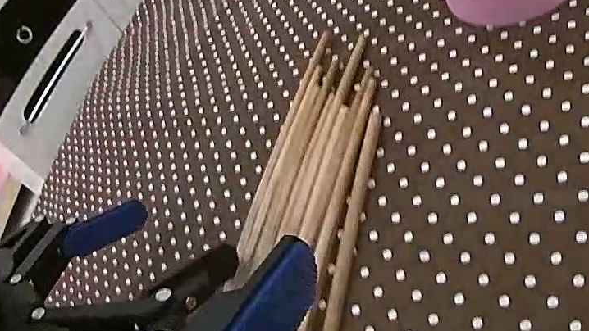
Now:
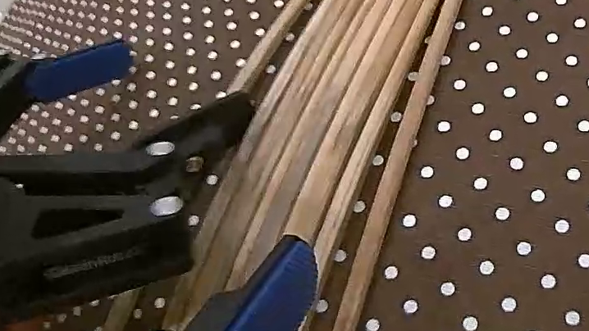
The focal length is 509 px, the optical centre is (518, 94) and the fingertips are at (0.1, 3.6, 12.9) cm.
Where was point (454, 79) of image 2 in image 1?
[378, 197]
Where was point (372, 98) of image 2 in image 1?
[320, 224]
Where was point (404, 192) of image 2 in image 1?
[349, 293]
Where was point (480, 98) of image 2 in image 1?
[396, 209]
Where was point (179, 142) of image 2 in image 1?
[175, 288]
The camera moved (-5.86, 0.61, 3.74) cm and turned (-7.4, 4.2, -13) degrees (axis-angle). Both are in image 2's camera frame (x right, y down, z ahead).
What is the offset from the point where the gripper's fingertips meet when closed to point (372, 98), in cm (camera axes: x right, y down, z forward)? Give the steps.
Same point in image 1: (320, 224)
Lens distortion: too large to triangulate
Estimated depth ~ 16.1 cm
Right of the camera ~ -4.8 cm
Down from the camera ~ 0.1 cm
From the fingertips = (right, down, depth) - fingertips = (-4.8, 0.1, 16.1) - (0.1, 3.6, 12.9) = (-4.9, -3.5, 3.2) cm
Is that point where the fingertips would close? no
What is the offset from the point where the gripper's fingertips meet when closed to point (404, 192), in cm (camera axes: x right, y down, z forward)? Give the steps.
Same point in image 1: (349, 293)
Lens distortion: too large to triangulate
Estimated depth ~ 14.5 cm
Right of the camera ~ -3.4 cm
Down from the camera ~ 2.9 cm
From the fingertips = (right, down, depth) - fingertips = (-3.4, 2.9, 14.5) - (0.1, 3.6, 12.9) = (-3.5, -0.7, 1.6) cm
Is that point where the fingertips would close? no
